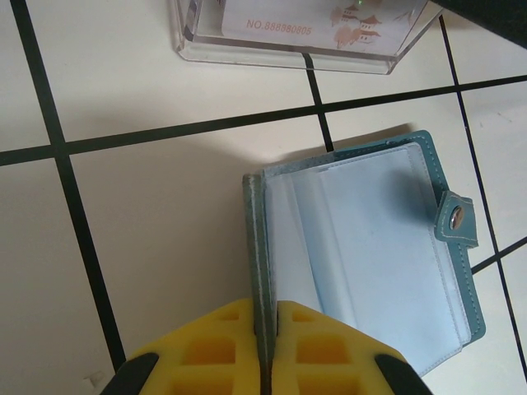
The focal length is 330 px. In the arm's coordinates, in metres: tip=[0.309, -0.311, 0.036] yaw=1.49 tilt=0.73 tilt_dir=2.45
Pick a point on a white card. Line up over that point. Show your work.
White card: at (313, 29)
Where the gripper would land: (232, 301)
Gap right in the picture ≈ 0.022 m
Gap up in the picture ≈ 0.098 m
Picture right, in the arm's axes = (cos(yaw), sin(yaw)) = (cos(1.49), sin(1.49)) = (0.081, 0.997)
Picture up, in the arm's axes = (-sin(yaw), cos(yaw)) = (-0.997, 0.081)
Move = gap right * picture right + gap up * picture up = 0.022 * (0.081, 0.997) + 0.098 * (-0.997, 0.081) = (-0.096, 0.030) m
Target = tip + move = (0.309, -0.311) + (-0.096, 0.030) = (0.213, -0.281) m
Length of the move = sqrt((-0.096)^2 + 0.030^2) = 0.101 m
Lined up before moving (within 0.02 m)? 0.101 >= 0.02, so no
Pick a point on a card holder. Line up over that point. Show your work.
Card holder: at (387, 247)
Where the gripper would land: (232, 301)
Gap right in the picture ≈ 0.071 m
Gap up in the picture ≈ 0.019 m
Picture right, in the arm's axes = (cos(yaw), sin(yaw)) = (cos(1.49), sin(1.49)) = (0.081, 0.997)
Picture up, in the arm's axes = (-sin(yaw), cos(yaw)) = (-0.997, 0.081)
Move = gap right * picture right + gap up * picture up = 0.071 * (0.081, 0.997) + 0.019 * (-0.997, 0.081) = (-0.013, 0.072) m
Target = tip + move = (0.309, -0.311) + (-0.013, 0.072) = (0.296, -0.239) m
Length of the move = sqrt((-0.013)^2 + 0.072^2) = 0.073 m
Lined up before moving (within 0.02 m)? 0.073 >= 0.02, so no
